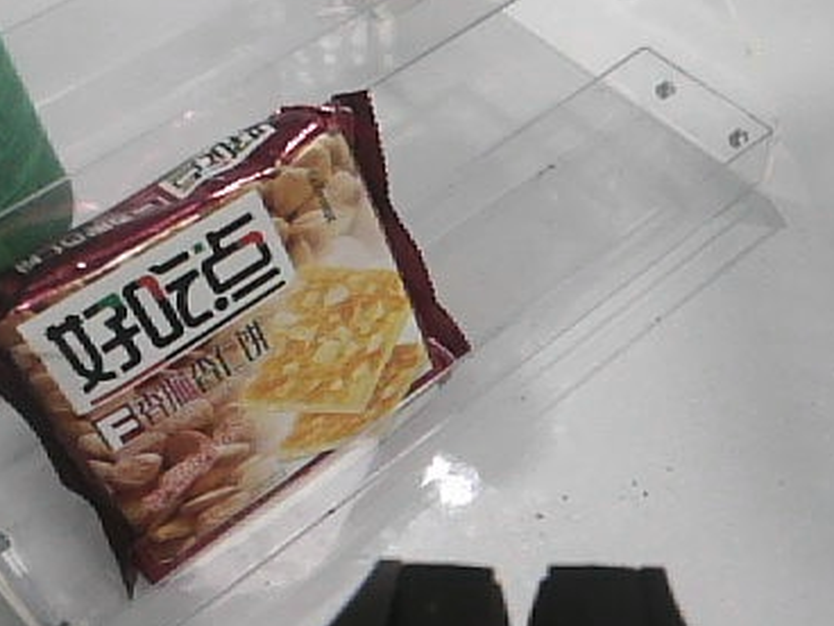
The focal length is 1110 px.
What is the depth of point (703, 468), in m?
0.425
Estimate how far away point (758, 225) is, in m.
0.494
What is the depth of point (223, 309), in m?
0.349
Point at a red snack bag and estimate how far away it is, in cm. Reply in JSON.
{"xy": [232, 323], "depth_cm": 35.2}
